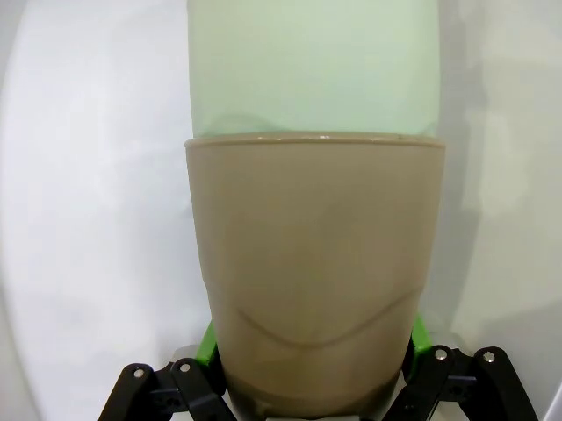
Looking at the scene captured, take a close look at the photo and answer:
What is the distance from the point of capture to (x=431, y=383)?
3.05 inches

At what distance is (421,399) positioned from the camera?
72 mm

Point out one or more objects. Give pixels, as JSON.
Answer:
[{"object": "tan cup", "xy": [316, 264]}, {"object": "mint cup", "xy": [316, 61]}]

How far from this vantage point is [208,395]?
81 mm

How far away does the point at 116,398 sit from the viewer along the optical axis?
2.93 inches

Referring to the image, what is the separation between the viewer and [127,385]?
80mm

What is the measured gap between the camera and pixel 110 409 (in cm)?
7.1
